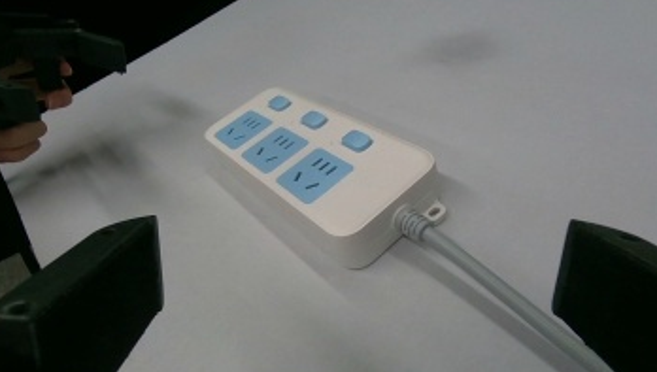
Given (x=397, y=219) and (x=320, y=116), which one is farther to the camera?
(x=320, y=116)

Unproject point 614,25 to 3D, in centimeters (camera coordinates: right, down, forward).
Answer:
(20.4, -11.4, 30.1)

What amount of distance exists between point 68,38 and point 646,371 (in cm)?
39.1

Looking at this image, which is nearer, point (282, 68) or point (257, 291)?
point (257, 291)

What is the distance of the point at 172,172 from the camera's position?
32.8cm

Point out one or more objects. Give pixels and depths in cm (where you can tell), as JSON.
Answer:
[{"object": "strip", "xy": [321, 170], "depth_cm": 22.9}, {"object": "cord", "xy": [501, 291]}]

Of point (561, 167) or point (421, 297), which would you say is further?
point (561, 167)

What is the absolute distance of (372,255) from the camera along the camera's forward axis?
0.21 meters

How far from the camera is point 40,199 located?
1.182 ft

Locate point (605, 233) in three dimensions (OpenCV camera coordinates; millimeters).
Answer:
(55, 9, 83)

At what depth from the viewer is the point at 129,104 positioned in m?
0.46

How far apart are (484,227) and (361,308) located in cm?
7.5

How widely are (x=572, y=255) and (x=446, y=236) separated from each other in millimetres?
106

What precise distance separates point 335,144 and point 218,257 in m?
0.10

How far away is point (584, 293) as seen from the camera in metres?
0.09

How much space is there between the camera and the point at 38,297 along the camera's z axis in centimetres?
5.9

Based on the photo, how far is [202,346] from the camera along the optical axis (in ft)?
0.67

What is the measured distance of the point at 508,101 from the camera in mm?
274
